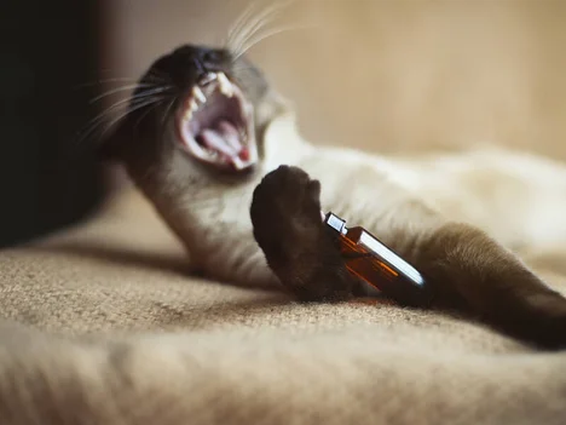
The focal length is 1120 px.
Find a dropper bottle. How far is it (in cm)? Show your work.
Position in the image: (377, 263)
Edges: (323, 218), (425, 303)
Apparent span = sqrt((425 - 323)**2 + (303 - 218)**2) = 133 px
Actual span ~ 6.6 cm
Distance from the camera = focal length * actual span / apparent span = 1120 * 6.6 / 133 = 55.6 cm
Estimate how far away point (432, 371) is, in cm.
46.6
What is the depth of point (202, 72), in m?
0.672
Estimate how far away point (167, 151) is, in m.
0.676
